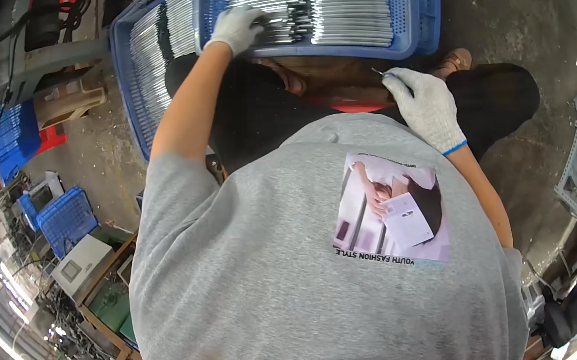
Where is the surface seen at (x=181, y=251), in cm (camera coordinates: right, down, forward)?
(-8.6, 5.7, 16.4)

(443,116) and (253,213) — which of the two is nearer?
(253,213)

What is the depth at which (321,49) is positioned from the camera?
0.350 m

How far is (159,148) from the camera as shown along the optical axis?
0.863ft

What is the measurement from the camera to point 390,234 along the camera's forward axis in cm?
16.2

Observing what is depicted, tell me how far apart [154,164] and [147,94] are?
0.664m

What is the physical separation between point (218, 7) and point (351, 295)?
1.915 ft

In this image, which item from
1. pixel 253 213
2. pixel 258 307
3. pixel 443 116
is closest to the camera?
pixel 258 307

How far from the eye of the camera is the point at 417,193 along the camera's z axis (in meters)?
0.169

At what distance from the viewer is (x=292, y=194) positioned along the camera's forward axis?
0.191 meters

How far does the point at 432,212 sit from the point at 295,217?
0.369 feet

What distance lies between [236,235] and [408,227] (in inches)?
5.23

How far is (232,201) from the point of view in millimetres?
214

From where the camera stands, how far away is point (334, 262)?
6.28 inches

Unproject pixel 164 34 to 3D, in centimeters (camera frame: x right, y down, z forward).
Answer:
(-43.8, -50.2, 58.7)

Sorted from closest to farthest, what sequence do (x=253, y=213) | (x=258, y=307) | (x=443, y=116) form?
(x=258, y=307) → (x=253, y=213) → (x=443, y=116)

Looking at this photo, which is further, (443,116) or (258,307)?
(443,116)

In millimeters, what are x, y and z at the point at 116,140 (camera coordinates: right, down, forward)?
(-1051, -235, 1087)

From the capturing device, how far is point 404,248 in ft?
0.503

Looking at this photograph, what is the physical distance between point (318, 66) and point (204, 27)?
426mm

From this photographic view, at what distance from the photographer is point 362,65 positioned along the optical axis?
671 mm

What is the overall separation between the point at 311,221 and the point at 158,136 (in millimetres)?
232
